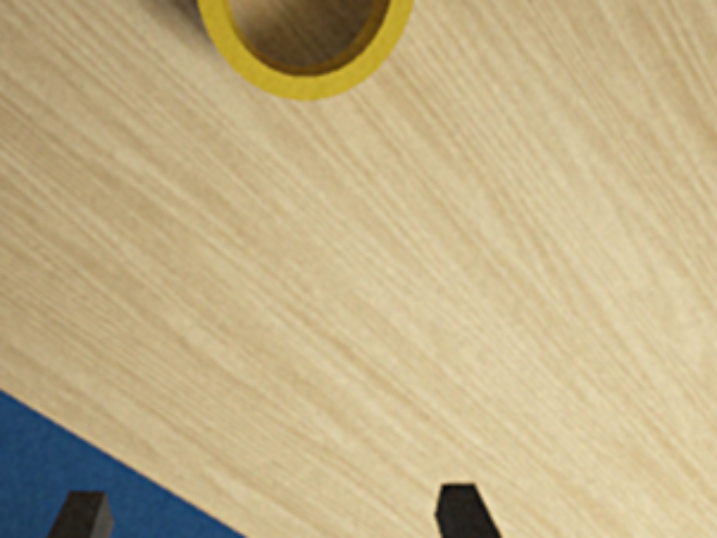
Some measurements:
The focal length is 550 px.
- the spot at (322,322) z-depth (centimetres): 38.1
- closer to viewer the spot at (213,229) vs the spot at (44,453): spot at (213,229)
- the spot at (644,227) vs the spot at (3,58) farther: spot at (644,227)
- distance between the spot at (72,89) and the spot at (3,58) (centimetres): 3.6
